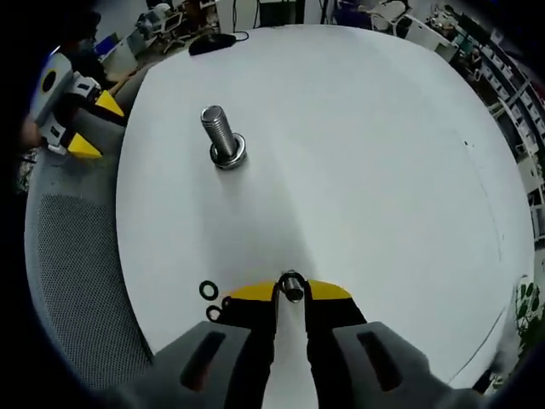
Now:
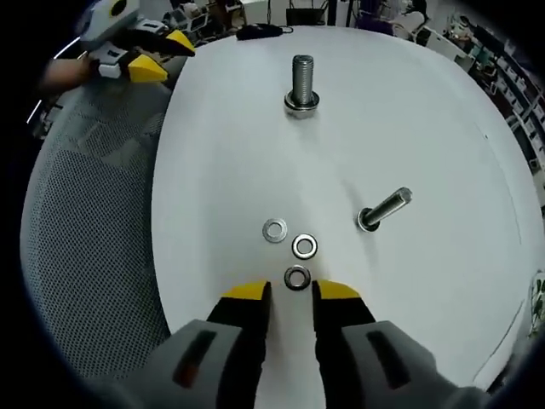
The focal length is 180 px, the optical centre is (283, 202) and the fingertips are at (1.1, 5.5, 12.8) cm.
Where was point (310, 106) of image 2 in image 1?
[234, 157]
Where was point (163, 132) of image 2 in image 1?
[118, 183]
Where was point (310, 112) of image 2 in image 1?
[237, 161]
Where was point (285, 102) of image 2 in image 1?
[211, 155]
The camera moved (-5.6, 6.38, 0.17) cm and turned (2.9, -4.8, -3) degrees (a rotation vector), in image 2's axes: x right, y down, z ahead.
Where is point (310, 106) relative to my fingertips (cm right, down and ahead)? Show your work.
In image 1: (234, 157)
Lens distortion: too large to triangulate
Estimated depth: about 16.3 cm
Right of the camera: about 2.7 cm
Down from the camera: about -9.9 cm
From the fingertips = (right, down, depth) - fingertips = (2.7, -9.9, 16.3) - (1.1, 5.5, 12.8) = (1.6, -15.4, 3.5) cm
Would the fingertips close on that exact spot? no
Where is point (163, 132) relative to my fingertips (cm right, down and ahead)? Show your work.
In image 1: (118, 183)
Lens distortion: too large to triangulate
Estimated depth: about 19.1 cm
Right of the camera: about -16.6 cm
Down from the camera: about -9.6 cm
From the fingertips = (right, down, depth) - fingertips = (-16.6, -9.6, 19.1) - (1.1, 5.5, 12.8) = (-17.7, -15.1, 6.3) cm
Would the fingertips close on that exact spot? no
